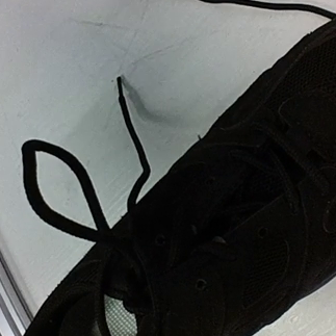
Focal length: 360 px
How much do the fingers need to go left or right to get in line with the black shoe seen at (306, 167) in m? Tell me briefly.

I'd say 0.052 m right.

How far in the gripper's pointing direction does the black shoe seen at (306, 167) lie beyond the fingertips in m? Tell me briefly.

0.051 m or so.

